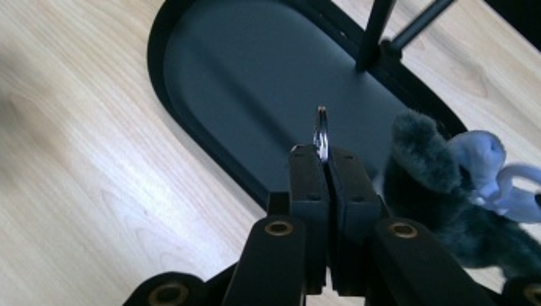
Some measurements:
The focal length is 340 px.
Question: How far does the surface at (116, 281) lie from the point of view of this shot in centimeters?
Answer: approx. 29.3 centimeters

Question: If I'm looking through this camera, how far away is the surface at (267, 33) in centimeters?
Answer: approx. 30.1 centimeters

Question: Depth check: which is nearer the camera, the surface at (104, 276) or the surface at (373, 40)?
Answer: the surface at (373, 40)

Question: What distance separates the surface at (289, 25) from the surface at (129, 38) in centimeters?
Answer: approx. 14.5 centimeters

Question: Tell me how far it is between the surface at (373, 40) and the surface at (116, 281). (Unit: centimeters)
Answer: approx. 28.1 centimeters

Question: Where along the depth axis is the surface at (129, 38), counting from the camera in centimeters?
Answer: approx. 31.8 centimeters

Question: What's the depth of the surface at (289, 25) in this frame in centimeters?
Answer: approx. 30.0 centimeters

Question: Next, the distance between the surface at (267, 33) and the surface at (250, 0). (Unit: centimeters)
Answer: approx. 3.4 centimeters

